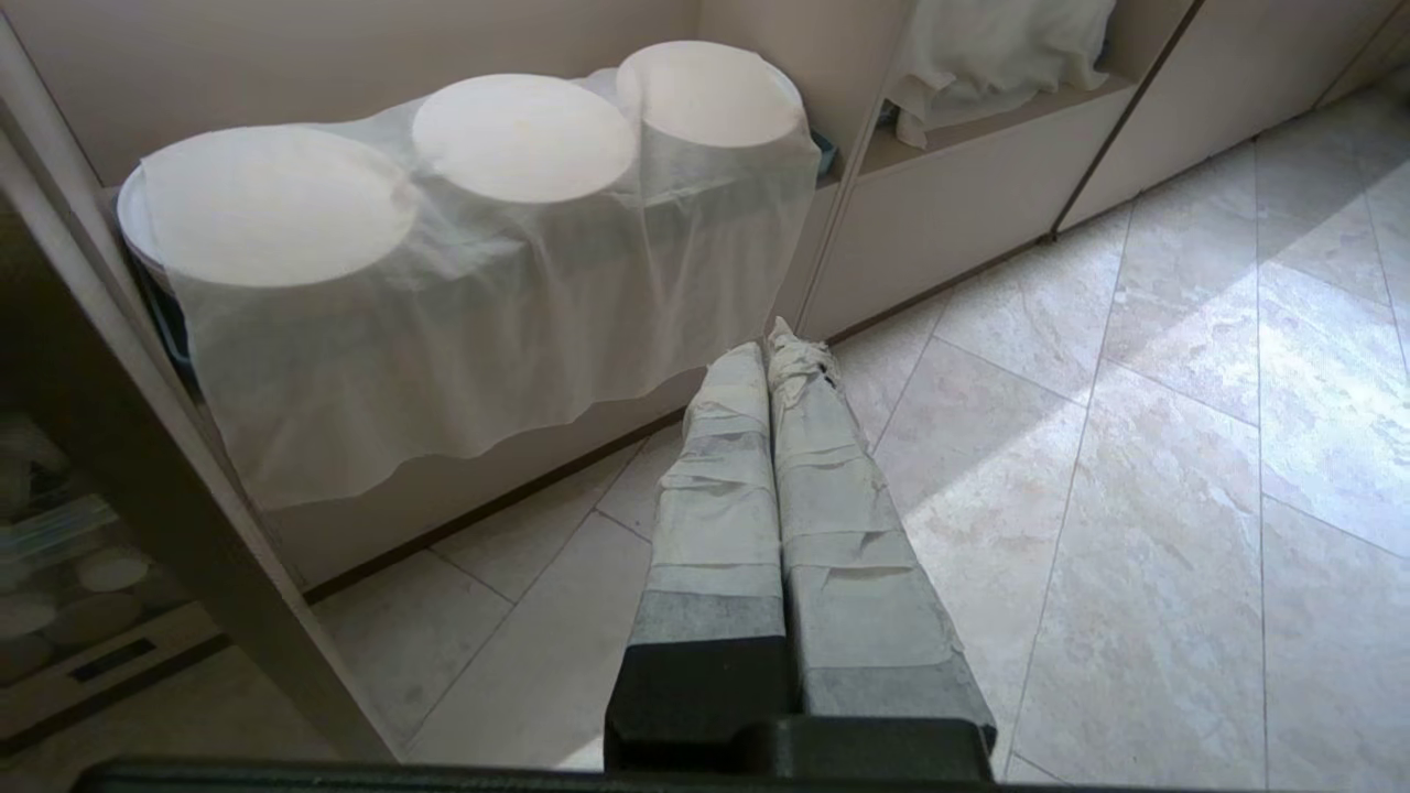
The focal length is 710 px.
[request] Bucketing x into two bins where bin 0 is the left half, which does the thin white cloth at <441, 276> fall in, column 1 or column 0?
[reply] column 0
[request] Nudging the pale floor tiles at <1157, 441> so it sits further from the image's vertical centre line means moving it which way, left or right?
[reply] right
